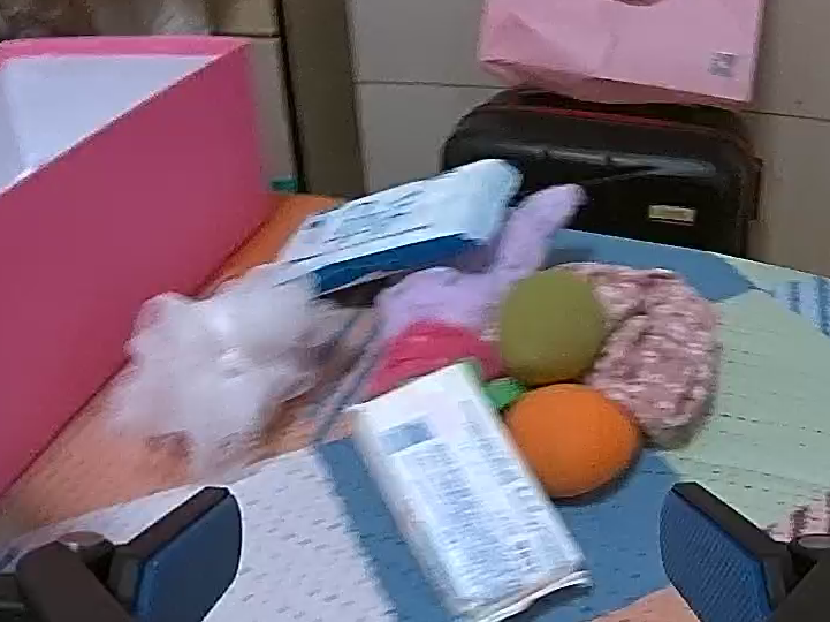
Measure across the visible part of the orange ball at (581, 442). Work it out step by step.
Real size ≈ 4.0 cm
Edge pixels: (545, 387), (607, 483)
Size in the image = √((607 - 545)² + (483 - 387)²) = 114 px
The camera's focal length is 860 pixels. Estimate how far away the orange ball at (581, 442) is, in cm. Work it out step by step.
Distance = focal length · real size / size in the image = 860 · 4.0 / 114 = 30.2 cm
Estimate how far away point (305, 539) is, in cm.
29.3
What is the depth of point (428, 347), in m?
0.32
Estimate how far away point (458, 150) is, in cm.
97.7
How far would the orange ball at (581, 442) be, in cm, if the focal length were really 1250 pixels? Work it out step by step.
Distance = focal length · real size / size in the image = 1250 · 4.0 / 114 = 43.9 cm
